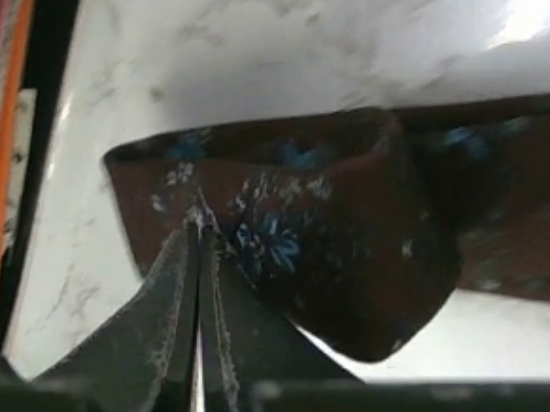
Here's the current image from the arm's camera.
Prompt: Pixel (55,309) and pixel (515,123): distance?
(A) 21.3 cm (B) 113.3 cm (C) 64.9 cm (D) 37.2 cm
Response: (A) 21.3 cm

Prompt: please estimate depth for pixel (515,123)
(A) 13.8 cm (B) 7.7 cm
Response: (A) 13.8 cm

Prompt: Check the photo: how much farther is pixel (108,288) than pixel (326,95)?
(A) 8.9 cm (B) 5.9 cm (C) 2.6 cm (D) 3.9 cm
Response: (A) 8.9 cm

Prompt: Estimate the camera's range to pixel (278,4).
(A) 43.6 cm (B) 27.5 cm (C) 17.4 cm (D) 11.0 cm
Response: (C) 17.4 cm

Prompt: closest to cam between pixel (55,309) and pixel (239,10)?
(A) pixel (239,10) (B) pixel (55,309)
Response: (A) pixel (239,10)

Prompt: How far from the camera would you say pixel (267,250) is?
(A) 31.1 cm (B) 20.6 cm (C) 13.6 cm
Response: (C) 13.6 cm

